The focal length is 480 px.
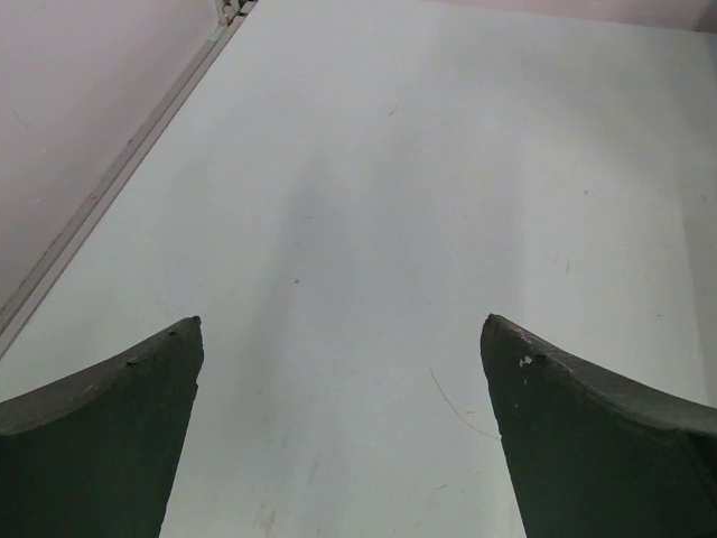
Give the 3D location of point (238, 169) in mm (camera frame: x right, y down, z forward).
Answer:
(-85, -70, 338)

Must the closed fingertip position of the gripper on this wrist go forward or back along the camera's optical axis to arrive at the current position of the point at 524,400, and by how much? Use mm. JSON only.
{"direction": "back", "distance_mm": 34}

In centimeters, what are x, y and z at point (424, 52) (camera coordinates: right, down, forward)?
(5.6, -18.7, 41.6)

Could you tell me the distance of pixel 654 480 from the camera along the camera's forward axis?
6.7 centimetres

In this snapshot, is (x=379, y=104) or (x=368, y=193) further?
(x=379, y=104)

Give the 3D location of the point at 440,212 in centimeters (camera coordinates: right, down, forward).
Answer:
(5.3, -3.7, 31.4)

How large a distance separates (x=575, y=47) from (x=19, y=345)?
0.468 metres

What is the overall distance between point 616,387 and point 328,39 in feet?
1.358

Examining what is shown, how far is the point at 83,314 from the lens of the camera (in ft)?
0.894

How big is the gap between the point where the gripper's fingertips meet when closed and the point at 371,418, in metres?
0.106

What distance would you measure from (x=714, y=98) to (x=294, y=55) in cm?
33.7

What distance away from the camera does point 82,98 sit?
353mm

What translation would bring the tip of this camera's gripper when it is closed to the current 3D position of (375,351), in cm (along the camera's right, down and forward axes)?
(1.5, 2.5, 11.0)

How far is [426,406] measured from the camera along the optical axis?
0.796ft

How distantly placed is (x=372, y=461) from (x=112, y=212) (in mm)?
232

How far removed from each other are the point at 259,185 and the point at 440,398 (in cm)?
18.5

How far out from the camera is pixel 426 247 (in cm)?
29.8

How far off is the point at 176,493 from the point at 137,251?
0.150 metres

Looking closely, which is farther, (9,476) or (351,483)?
(351,483)

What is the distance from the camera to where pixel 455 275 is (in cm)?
28.7

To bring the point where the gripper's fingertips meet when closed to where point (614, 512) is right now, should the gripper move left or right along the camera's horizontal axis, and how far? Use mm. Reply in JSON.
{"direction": "right", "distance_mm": 47}

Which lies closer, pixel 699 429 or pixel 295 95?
pixel 699 429

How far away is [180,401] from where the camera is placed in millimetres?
128

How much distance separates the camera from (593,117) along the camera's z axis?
0.366m

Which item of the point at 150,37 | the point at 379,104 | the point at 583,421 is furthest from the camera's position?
the point at 150,37

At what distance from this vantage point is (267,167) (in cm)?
33.9

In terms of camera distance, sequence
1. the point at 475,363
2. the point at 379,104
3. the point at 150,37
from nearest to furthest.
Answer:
the point at 475,363
the point at 379,104
the point at 150,37
